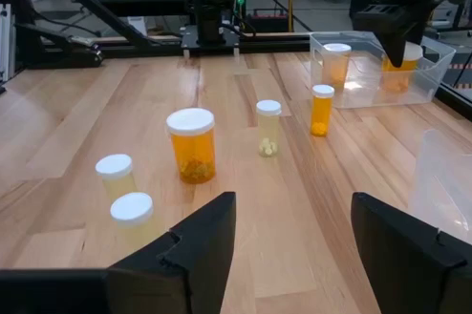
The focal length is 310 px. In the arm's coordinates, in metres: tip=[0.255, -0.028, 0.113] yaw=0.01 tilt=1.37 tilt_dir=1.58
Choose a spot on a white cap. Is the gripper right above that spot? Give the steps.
White cap: at (190, 121)
Going straight down, the gripper lands: below the picture
Offset right in the picture ≈ -0.086 m
Offset up in the picture ≈ 0.185 m
Picture right, in the arm's axes = (cos(yaw), sin(yaw)) = (cos(0.01), sin(0.01)) = (1.000, 0.010)
Picture up, in the arm's axes = (-sin(yaw), cos(yaw)) = (-0.010, 1.000)
Move = offset right × picture right + offset up × picture up = -0.086 × (1.000, 0.010) + 0.185 × (-0.010, 1.000) = (-0.088, 0.184) m
New position = tip + move = (0.255, -0.028) + (-0.088, 0.184) = (0.167, 0.156) m
Distance to move = √((-0.088)² + 0.184²) = 0.204 m
Lined up (within 0.02 m)? 0.204 ≥ 0.02, so no
